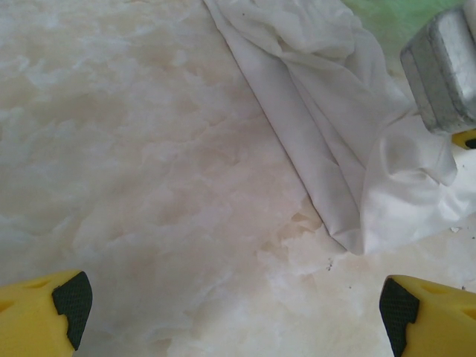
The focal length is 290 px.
Query: how far r the fingers from the white cloth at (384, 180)
In centimetres, please.
Result: 13.6 cm.
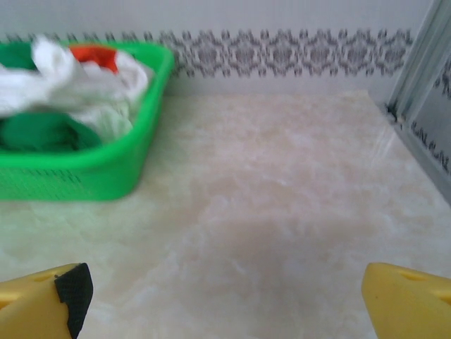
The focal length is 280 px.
Query: how far r the fingers from the green plastic basket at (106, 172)
In centimetres, please.
Result: 20.7 cm.
